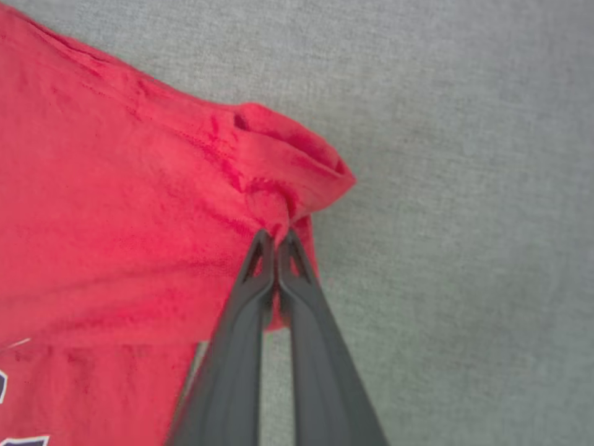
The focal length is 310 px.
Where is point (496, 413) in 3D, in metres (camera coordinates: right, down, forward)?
(0.093, 0.089, 0.146)

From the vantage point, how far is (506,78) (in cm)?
15.1

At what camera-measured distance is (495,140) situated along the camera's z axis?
0.149 metres

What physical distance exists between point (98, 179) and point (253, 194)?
79mm

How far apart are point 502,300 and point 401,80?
114 millimetres

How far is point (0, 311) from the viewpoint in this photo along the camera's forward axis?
135 mm

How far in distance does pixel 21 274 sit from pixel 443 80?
229 mm

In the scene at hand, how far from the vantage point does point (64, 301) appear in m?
0.135

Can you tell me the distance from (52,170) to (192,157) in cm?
7.3

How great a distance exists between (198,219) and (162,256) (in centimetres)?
2.4

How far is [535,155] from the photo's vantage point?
149 mm

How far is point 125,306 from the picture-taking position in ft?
0.447

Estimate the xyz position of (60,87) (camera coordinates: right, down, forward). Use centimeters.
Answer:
(-12.1, -7.0, 14.1)

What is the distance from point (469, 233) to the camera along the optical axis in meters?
0.146

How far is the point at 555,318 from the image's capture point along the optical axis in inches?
5.79

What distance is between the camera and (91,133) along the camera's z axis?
140 mm

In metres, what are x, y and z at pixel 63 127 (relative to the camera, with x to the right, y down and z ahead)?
(-0.118, -0.048, 0.140)

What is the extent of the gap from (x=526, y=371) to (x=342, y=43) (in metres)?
0.180
